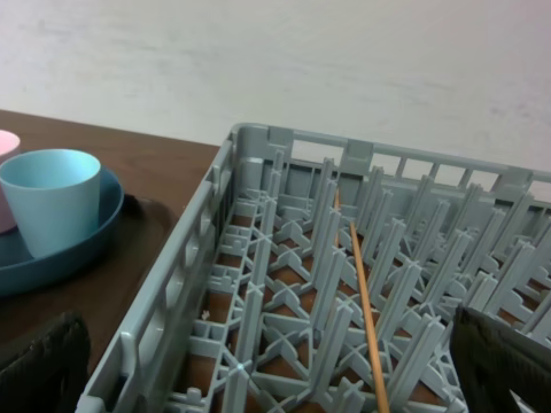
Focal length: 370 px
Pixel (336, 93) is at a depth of 22 in.
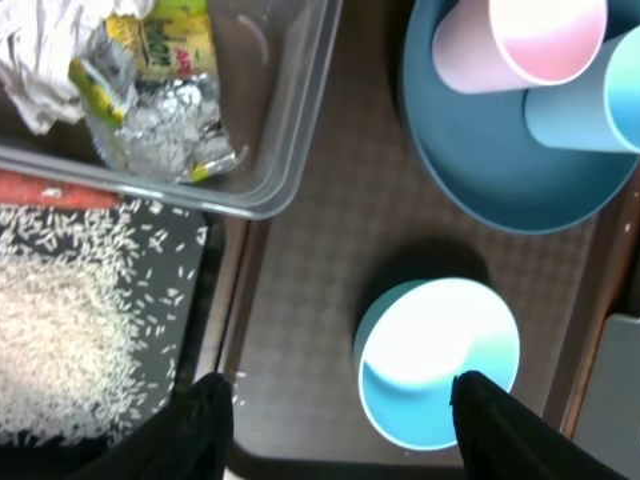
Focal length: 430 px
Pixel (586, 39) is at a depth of 9 in.
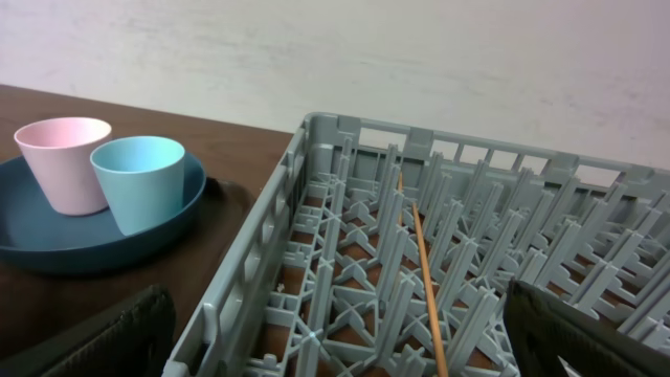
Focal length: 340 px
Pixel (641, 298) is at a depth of 13 in.
